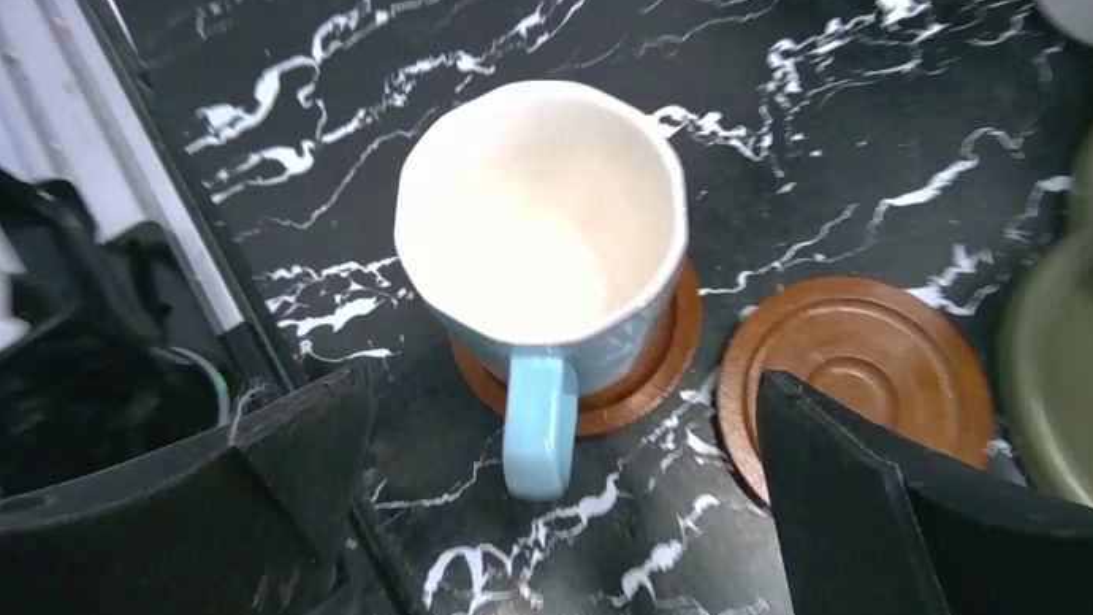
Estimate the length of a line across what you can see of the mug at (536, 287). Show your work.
Physical size ≈ 7.2 cm
Opposite edges: (448, 329), (686, 217)
Apparent size = sqrt((686 - 448)^2 + (329 - 217)^2) = 263 px
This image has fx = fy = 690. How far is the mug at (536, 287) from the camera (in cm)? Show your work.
Distance from the camera = focal length * physical size / apparent size = 690 * 7.2 / 263 = 18.9 cm
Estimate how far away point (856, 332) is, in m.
0.291
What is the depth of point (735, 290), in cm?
30.9
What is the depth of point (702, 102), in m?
0.339
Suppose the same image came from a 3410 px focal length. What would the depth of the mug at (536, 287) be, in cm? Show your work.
Distance from the camera = focal length * physical size / apparent size = 3410 * 7.2 / 263 = 93.4 cm
